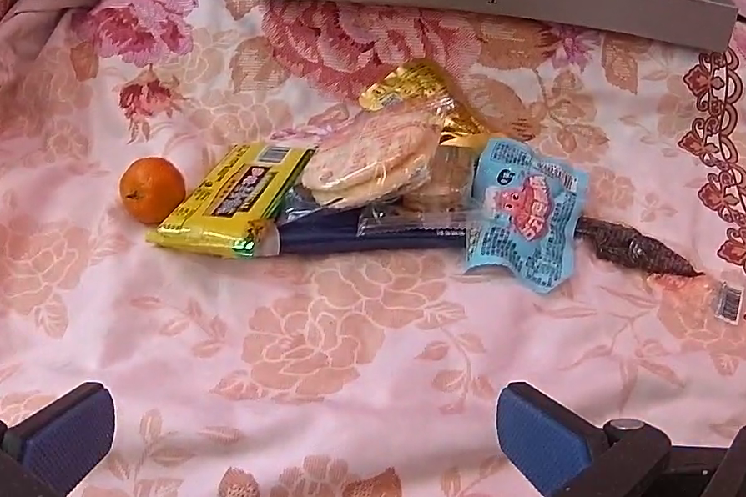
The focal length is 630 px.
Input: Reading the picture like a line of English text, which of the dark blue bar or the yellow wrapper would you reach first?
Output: The yellow wrapper.
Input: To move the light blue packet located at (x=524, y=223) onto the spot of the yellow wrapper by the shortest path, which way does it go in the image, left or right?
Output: Left.
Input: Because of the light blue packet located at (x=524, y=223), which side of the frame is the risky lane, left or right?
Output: Right.
